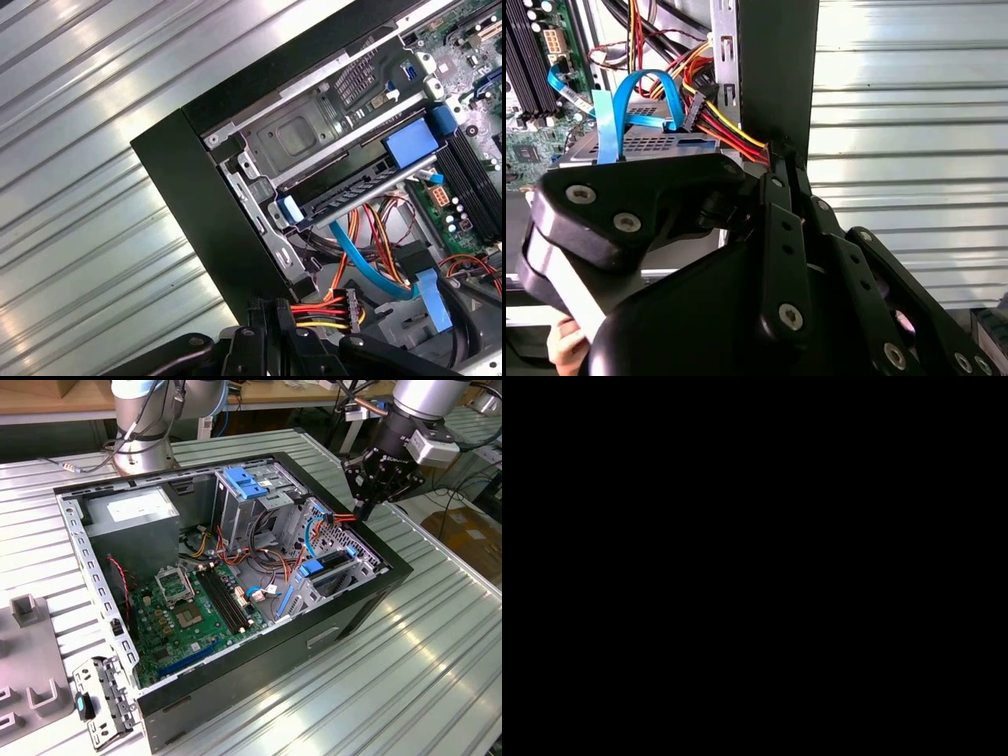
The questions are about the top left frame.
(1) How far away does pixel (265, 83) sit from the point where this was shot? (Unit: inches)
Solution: 6.7 in
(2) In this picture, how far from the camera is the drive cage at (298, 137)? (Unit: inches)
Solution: 13.4 in
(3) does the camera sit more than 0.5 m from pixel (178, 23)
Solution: no
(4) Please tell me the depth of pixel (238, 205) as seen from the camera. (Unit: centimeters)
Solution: 17.8 cm
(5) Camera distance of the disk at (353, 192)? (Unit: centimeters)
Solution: 19.4 cm
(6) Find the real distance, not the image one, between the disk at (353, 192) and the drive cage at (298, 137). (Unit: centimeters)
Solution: 15.8 cm
